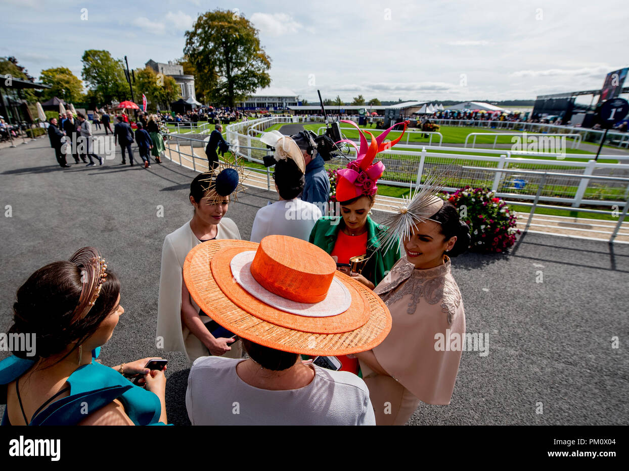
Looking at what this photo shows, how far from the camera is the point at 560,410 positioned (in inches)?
114

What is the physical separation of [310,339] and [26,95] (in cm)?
5644

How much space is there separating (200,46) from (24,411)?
161 feet

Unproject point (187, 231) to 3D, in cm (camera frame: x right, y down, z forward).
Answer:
(-105, -3, 232)

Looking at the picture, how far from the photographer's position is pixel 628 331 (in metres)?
3.90

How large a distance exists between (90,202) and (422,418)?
378 inches

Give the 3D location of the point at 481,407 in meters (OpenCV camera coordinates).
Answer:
(1.72, 1.77, 2.91)

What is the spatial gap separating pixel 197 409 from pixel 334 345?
710mm

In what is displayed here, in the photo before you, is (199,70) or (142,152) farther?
(199,70)

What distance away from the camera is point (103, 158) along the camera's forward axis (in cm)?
1378

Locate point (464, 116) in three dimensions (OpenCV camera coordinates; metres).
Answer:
(26.70, -21.18, 50.36)

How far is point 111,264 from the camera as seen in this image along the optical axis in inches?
203

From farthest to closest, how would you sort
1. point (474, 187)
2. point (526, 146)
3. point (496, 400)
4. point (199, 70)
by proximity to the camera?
point (199, 70), point (526, 146), point (474, 187), point (496, 400)

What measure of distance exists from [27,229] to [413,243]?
853 cm

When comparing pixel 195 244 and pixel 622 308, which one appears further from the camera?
pixel 622 308

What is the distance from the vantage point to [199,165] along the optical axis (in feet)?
41.4

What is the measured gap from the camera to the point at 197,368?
52.0 inches

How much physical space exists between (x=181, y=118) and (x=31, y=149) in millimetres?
20756

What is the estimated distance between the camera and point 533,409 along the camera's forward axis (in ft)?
9.53

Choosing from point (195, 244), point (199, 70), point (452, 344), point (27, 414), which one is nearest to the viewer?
point (27, 414)

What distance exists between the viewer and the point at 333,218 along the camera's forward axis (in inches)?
118

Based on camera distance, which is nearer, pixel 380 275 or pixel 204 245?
pixel 204 245

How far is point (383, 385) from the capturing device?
6.84ft
